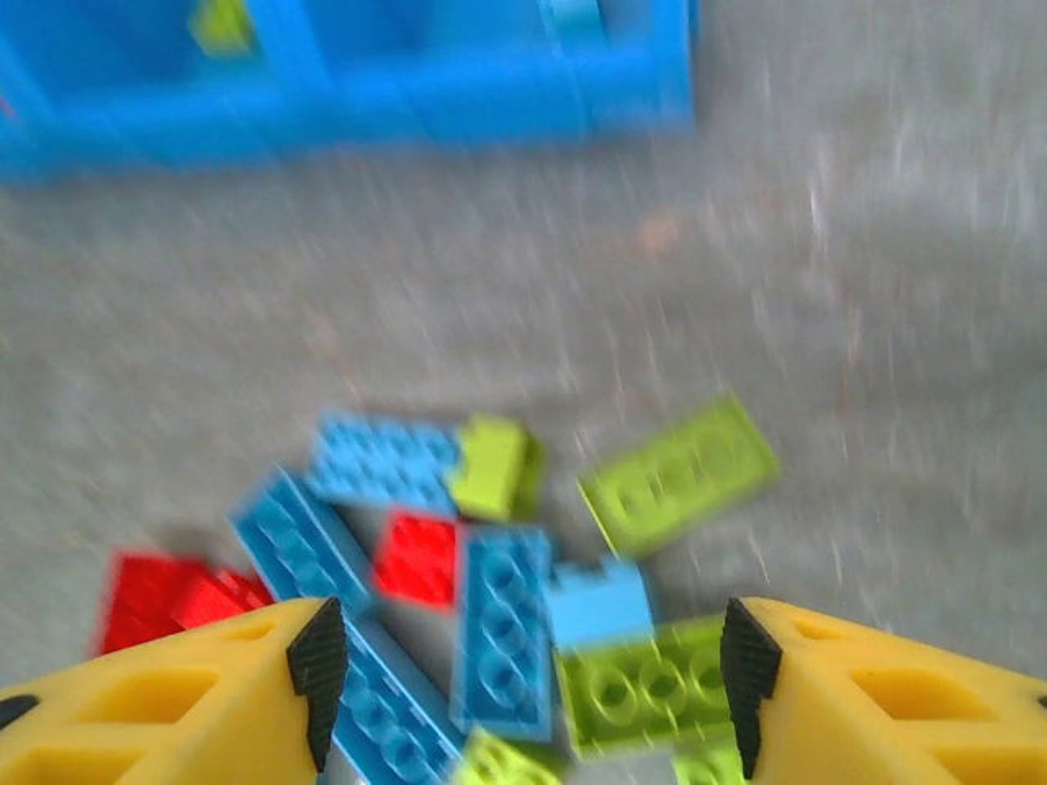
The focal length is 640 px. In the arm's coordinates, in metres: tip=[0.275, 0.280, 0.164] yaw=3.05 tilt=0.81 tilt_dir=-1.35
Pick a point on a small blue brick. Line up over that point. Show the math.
Small blue brick: at (499, 679)
Where the gripper would land: (647, 606)
Gap right in the picture ≈ -0.053 m
Gap up in the picture ≈ -0.024 m
Picture right, in the arm's axes = (cos(yaw), sin(yaw)) = (cos(3.05), sin(3.05)) = (-0.996, 0.091)
Picture up, in the arm's axes = (-sin(yaw), cos(yaw)) = (-0.091, -0.996)
Move = gap right × picture right + gap up × picture up = -0.053 × (-0.996, 0.091) + (-0.024) × (-0.091, -0.996) = (0.055, 0.019) m
Goal = tip + move = (0.275, 0.280) + (0.055, 0.019) = (0.330, 0.299) m
Distance to move = √(0.055² + 0.019²) = 0.058 m
Lined up before the move (within 0.02 m)? 0.058 ≥ 0.02, so no
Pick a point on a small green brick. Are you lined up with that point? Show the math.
Small green brick: at (493, 761)
Where the gripper would land: (647, 606)
Gap right in the picture ≈ -0.055 m
Gap up in the picture ≈ -0.049 m
Picture right, in the arm's axes = (cos(yaw), sin(yaw)) = (cos(3.05), sin(3.05)) = (-0.996, 0.091)
Picture up, in the arm's axes = (-sin(yaw), cos(yaw)) = (-0.091, -0.996)
Move = gap right × picture right + gap up × picture up = -0.055 × (-0.996, 0.091) + (-0.049) × (-0.091, -0.996) = (0.059, 0.044) m
Goal = tip + move = (0.275, 0.280) + (0.059, 0.044) = (0.334, 0.324) m
Distance to move = √(0.059² + 0.044²) = 0.074 m
Lined up (within 0.02 m)? 0.074 ≥ 0.02, so no
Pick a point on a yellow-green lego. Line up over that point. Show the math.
Yellow-green lego: at (714, 458)
Where the gripper would land: (647, 606)
Gap right in the picture ≈ 0.024 m
Gap up in the picture ≈ 0.048 m
Picture right, in the arm's axes = (cos(yaw), sin(yaw)) = (cos(3.05), sin(3.05)) = (-0.996, 0.091)
Picture up, in the arm's axes = (-sin(yaw), cos(yaw)) = (-0.091, -0.996)
Move = gap right × picture right + gap up × picture up = 0.024 × (-0.996, 0.091) + 0.048 × (-0.091, -0.996) = (-0.028, -0.046) m
Goal = tip + move = (0.275, 0.280) + (-0.028, -0.046) = (0.247, 0.234) m
Distance to move = √((-0.028)² + (-0.046)²) = 0.054 m
Lined up before the move (within 0.02 m)? 0.054 ≥ 0.02, so no
